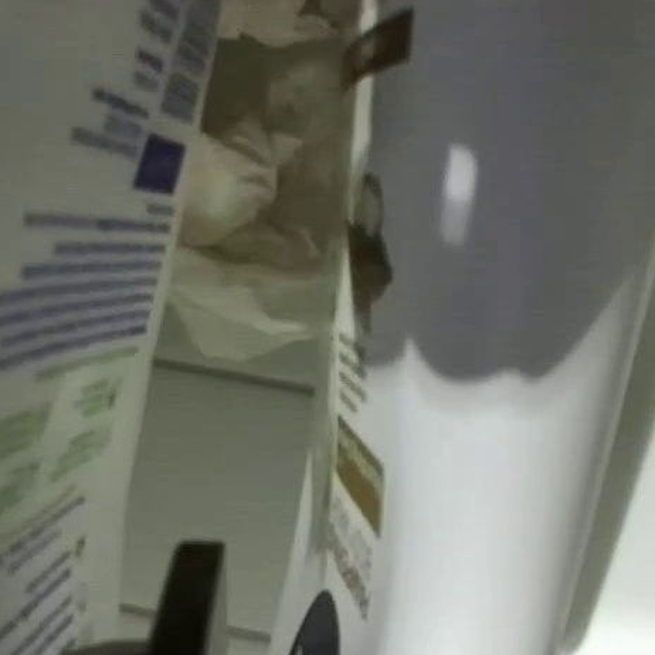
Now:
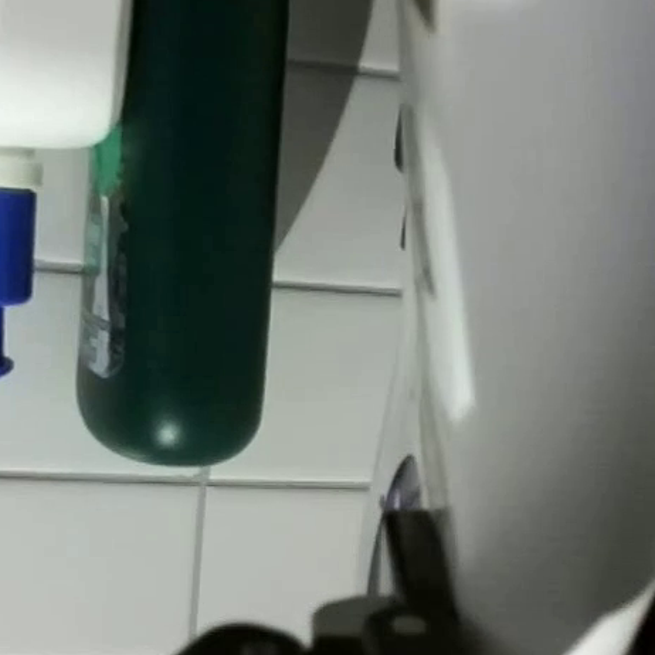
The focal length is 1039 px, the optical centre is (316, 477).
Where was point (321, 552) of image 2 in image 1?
out of view
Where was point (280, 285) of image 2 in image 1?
out of view
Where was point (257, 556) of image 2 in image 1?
out of view
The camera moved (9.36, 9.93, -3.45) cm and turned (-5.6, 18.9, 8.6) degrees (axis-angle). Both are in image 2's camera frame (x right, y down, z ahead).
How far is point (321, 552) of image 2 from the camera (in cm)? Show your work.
In image 1: out of view, so can't triangulate
Depth ≈ 39.3 cm
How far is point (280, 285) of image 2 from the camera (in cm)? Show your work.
In image 1: out of view, so can't triangulate
Depth ≈ 35.9 cm
